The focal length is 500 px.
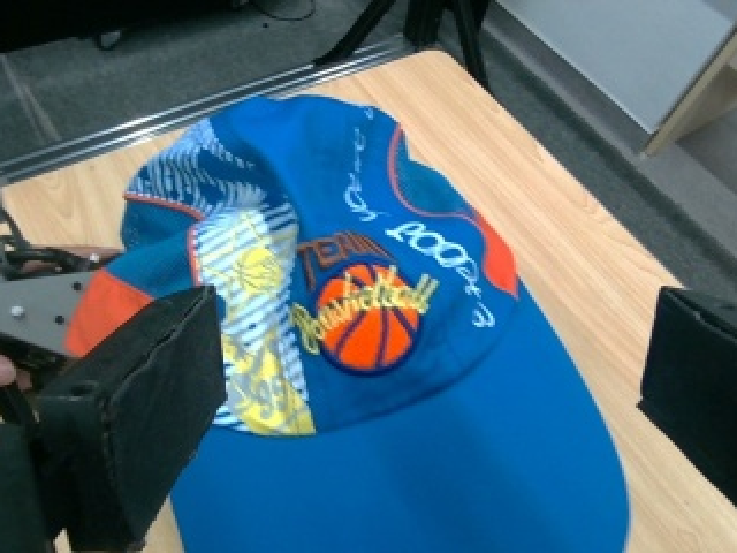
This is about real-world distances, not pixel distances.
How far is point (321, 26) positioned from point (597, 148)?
0.961 meters

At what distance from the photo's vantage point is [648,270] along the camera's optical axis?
0.495 metres

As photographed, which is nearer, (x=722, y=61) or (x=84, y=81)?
(x=722, y=61)

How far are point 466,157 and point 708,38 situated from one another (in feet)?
3.531

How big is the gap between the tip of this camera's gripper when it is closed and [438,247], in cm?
6.2

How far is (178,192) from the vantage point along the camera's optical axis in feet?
0.650

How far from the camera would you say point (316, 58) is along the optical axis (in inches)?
60.95

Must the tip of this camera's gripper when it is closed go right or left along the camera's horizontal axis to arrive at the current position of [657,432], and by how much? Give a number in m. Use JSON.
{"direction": "right", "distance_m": 0.229}

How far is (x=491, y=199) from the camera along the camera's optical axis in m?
0.519

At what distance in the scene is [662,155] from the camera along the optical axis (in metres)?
1.506

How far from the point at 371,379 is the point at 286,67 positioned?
153.3cm

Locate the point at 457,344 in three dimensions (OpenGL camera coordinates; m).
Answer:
(0.029, -0.022, -0.160)

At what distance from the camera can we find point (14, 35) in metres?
1.218

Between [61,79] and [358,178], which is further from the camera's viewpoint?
[61,79]

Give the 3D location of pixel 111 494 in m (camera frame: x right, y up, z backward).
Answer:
(-0.032, -0.027, -0.063)

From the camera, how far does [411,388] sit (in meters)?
0.151

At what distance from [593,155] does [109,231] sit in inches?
55.76

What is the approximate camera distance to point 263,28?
5.198 ft

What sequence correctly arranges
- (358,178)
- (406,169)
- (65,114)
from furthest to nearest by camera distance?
(65,114), (406,169), (358,178)

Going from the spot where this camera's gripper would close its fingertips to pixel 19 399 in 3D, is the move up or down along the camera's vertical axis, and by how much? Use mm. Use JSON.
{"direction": "down", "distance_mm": 67}

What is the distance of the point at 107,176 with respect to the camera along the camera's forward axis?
482 mm

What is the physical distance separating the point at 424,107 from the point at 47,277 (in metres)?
0.437

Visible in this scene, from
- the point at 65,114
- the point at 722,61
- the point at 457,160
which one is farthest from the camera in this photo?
the point at 65,114

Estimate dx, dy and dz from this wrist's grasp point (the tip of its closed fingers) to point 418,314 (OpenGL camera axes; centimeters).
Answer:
(0.2, -0.5, -3.8)

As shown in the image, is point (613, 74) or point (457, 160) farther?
point (613, 74)

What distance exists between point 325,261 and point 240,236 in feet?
0.128

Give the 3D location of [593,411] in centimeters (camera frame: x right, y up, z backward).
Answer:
(8.0, -4.8, -17.5)
